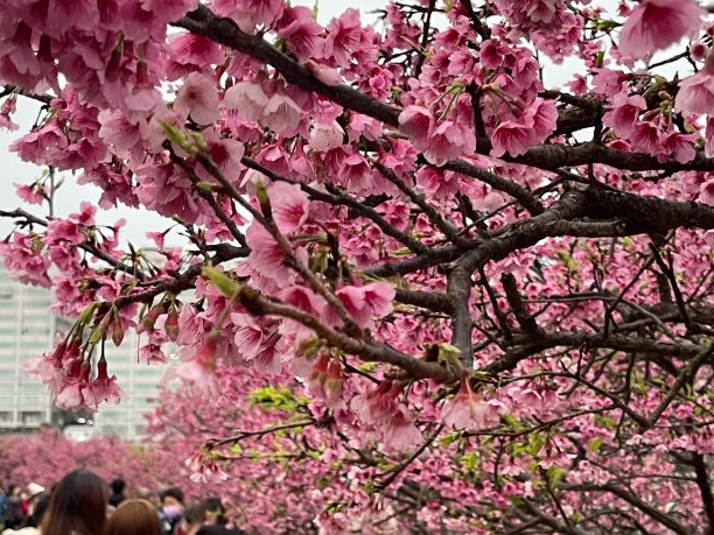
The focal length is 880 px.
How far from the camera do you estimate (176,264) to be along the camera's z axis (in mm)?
3103

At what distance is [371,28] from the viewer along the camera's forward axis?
2.66 meters

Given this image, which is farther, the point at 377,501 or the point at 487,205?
the point at 377,501

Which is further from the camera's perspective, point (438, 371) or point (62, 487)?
point (62, 487)

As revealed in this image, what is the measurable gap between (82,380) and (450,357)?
2.29 feet

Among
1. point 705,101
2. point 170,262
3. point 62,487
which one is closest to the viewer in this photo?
point 705,101

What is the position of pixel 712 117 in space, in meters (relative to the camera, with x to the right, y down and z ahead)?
(0.64, -0.27, 1.60)

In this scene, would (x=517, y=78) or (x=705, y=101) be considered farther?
(x=517, y=78)

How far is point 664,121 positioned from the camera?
6.09 ft

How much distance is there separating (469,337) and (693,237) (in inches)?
124

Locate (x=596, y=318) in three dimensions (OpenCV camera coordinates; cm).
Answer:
(168, 36, 619)

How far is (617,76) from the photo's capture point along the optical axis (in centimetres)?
204

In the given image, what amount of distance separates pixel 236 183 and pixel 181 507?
28.5ft

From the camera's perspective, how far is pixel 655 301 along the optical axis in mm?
5681

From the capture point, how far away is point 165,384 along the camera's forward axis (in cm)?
120

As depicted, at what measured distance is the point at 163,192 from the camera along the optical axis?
1.56 meters

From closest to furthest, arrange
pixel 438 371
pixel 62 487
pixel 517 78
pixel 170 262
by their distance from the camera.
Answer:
pixel 438 371 → pixel 517 78 → pixel 170 262 → pixel 62 487

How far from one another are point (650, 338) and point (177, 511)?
25.0 feet

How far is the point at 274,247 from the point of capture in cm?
123

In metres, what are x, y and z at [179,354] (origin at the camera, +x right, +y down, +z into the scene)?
(-0.25, 0.12, 1.25)

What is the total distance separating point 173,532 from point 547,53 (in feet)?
24.1

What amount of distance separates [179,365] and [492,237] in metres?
0.89

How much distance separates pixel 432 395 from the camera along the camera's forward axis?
239 centimetres
